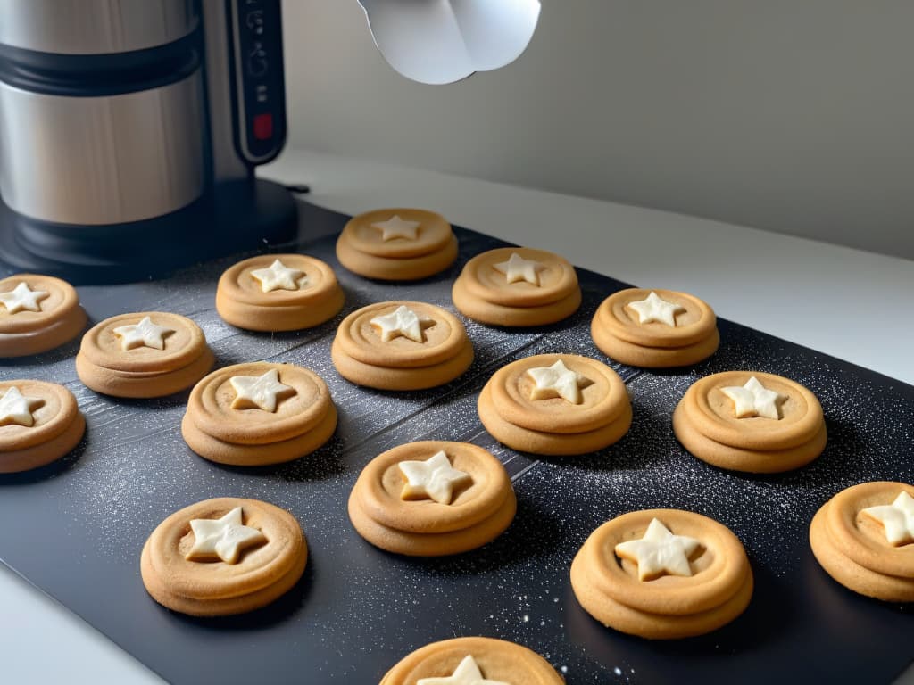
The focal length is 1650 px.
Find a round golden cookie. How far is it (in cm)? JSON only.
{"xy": [662, 587], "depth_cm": 58.2}
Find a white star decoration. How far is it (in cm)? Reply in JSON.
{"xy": [659, 552], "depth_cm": 59.5}
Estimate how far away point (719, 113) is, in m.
0.89
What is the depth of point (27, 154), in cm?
78.2
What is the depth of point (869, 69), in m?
0.84
